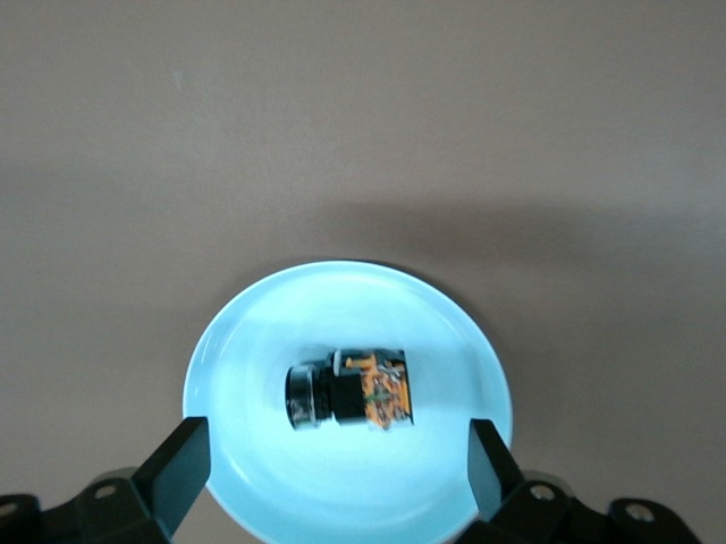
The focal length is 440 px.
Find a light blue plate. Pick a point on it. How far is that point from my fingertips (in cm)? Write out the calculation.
Where the fingertips would meet: pixel (339, 442), depth ≈ 16.4 cm
Light blue plate: pixel (354, 484), depth ≈ 27.1 cm
Forward = object depth - fingertip depth = 27.1 - 16.4 = 10.7 cm
Right of the fingertips ≈ 0.3 cm
Down from the fingertips ≈ 6.7 cm
Straight-line distance = √(forward² + right² + down²) = √(10.7² + 0.3² + 6.7²) = 12.6 cm
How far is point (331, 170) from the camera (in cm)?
24.2
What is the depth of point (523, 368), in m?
0.254
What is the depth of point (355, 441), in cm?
26.6
